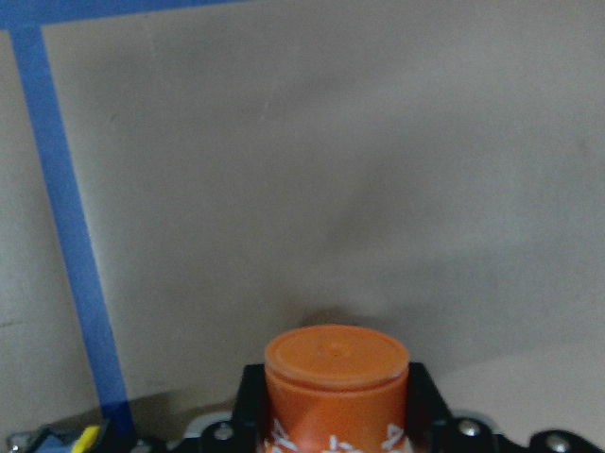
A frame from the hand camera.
Along the camera's viewing axis, the spot at 501,425 is 7.0 in out.
Measured in 3D, the distance from the orange cylinder at 336,362 to the spot at 489,424 is 1.8 in.
In this image, the depth of the spot at 489,424 is roughly 4.5 in.
